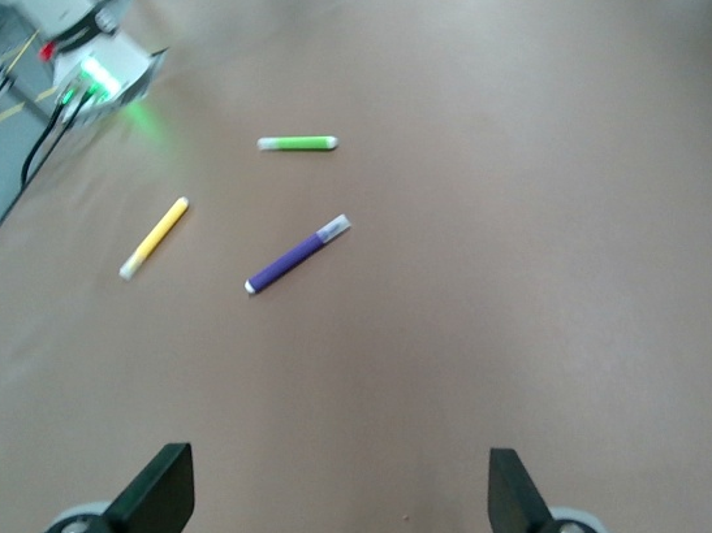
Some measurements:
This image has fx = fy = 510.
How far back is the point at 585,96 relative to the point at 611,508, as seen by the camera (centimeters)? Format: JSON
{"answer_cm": 21.7}

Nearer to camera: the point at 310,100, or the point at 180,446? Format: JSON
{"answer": "point at 180,446"}

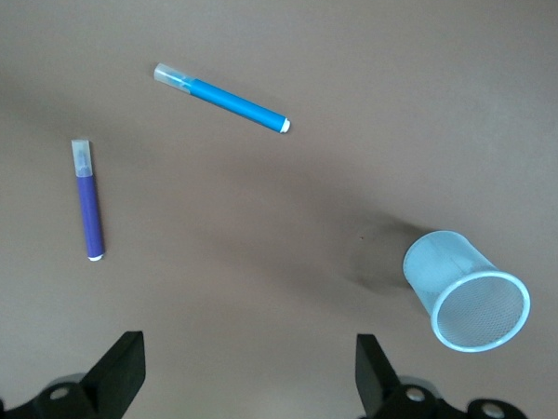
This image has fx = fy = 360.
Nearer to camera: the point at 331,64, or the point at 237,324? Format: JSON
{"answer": "point at 331,64"}

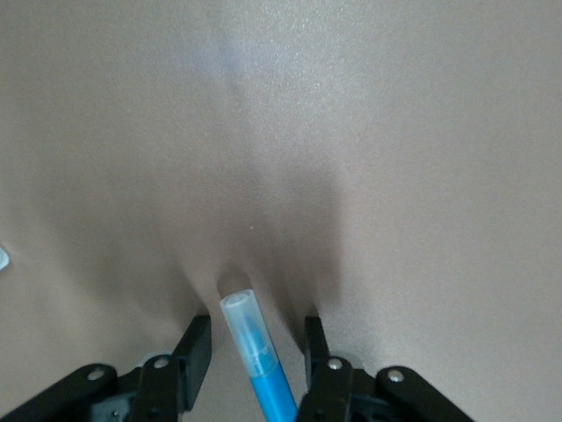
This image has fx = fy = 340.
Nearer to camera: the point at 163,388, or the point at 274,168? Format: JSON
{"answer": "point at 163,388"}

